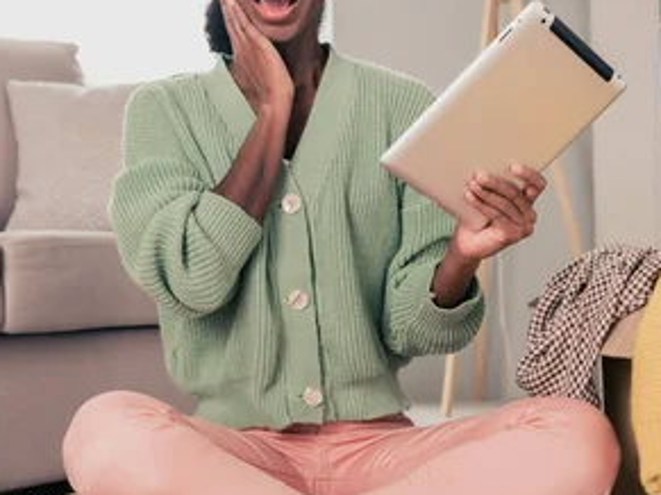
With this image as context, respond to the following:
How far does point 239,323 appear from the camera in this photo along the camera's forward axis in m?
1.40

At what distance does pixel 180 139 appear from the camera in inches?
58.0

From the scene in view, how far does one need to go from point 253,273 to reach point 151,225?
0.13 m

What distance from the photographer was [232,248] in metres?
1.32

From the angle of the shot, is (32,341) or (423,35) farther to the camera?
(423,35)

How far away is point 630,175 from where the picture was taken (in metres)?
3.51

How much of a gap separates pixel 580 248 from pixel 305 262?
2.25 metres

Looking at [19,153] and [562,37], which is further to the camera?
[19,153]

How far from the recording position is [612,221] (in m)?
3.63

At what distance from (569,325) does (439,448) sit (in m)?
0.20

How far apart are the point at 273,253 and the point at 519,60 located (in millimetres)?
368

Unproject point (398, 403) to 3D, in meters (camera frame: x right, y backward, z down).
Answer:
(0.08, -1.44, 0.18)

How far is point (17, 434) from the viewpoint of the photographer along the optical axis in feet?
6.35

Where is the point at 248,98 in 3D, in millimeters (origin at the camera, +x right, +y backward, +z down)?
(-101, -1526, -184)

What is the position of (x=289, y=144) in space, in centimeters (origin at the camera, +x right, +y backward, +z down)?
(-5, -151, -13)

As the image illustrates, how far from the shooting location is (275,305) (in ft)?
4.61

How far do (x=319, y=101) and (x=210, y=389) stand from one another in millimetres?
370

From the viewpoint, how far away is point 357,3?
12.2 feet

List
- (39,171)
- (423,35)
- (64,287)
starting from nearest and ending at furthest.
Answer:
1. (64,287)
2. (39,171)
3. (423,35)

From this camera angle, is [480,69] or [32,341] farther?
[32,341]

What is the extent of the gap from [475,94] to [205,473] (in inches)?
18.0

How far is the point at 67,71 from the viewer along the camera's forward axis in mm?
2771

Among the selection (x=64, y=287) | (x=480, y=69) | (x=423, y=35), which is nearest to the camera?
(x=480, y=69)
